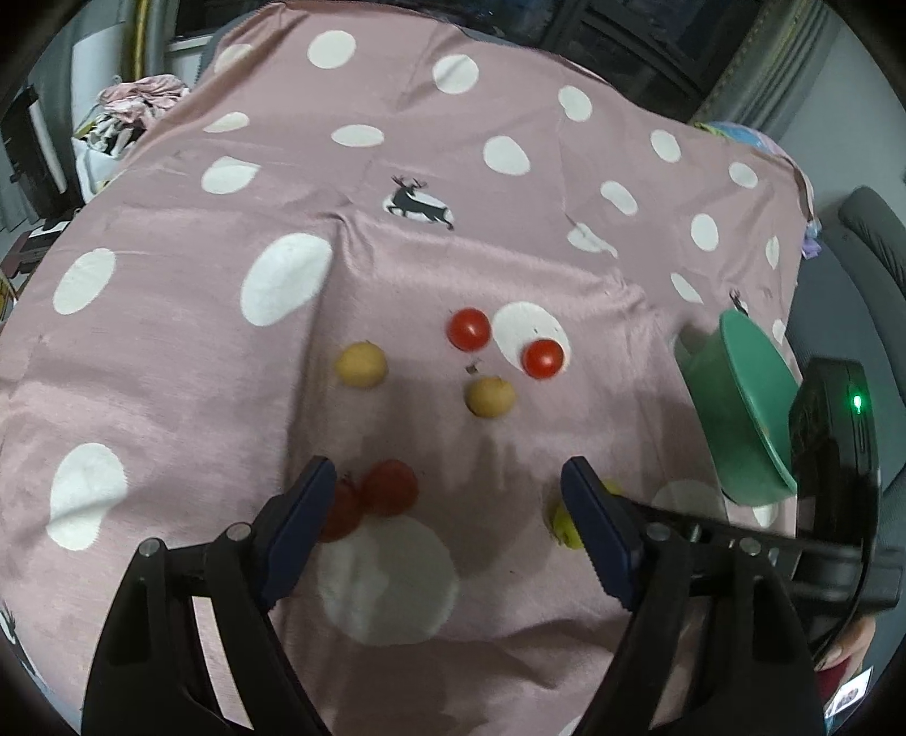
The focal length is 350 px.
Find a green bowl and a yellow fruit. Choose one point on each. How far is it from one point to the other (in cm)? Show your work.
Green bowl: pixel (740, 384), depth ~ 19.2 cm
Yellow fruit: pixel (360, 366), depth ~ 17.8 cm
Difference across the image ~ 26.1 cm
Depth difference = 19.2 - 17.8 = 1.4 cm
Straight-line distance = sqrt(difference across the image**2 + depth difference**2) = sqrt(26.1**2 + 1.4**2) = 26.1 cm
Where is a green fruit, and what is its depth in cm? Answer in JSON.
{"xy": [564, 530], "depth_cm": 16.4}
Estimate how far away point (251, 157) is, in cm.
27.4
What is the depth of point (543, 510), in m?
0.182
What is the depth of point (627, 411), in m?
0.243
